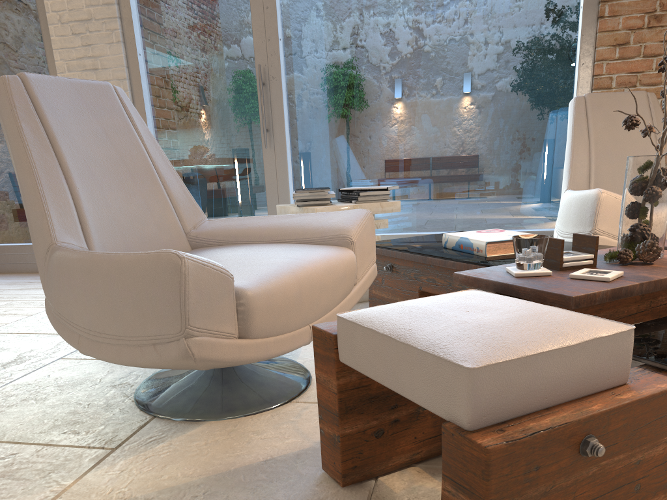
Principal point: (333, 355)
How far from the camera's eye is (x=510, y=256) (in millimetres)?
2016

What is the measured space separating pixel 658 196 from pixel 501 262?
1.69 feet

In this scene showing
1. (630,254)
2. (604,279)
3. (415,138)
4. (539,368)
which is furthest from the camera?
(415,138)

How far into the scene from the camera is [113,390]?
1919 millimetres

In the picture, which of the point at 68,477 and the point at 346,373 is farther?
the point at 68,477

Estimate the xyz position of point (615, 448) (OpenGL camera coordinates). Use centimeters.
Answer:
(45, -15, -90)

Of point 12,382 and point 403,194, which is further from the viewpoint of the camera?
point 403,194

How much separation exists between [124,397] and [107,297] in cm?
62

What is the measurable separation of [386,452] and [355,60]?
10.4 ft

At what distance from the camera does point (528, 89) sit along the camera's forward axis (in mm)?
3485

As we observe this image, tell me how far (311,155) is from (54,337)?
214 cm

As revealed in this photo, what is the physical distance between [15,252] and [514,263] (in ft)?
14.0

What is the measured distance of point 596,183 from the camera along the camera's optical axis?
2992mm

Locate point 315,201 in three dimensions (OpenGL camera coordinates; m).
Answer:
(-0.09, 0.77, -2.83)

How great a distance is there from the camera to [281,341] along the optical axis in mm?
1546

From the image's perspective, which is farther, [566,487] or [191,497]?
[191,497]

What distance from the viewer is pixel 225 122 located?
12.9 feet

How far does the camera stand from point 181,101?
3961mm

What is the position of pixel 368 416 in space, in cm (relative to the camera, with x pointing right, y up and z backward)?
(8, -13, -122)

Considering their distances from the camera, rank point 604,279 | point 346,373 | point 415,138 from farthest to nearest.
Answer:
point 415,138, point 604,279, point 346,373

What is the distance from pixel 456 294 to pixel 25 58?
4356 mm

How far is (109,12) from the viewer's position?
149 inches

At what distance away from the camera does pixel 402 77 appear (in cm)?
361
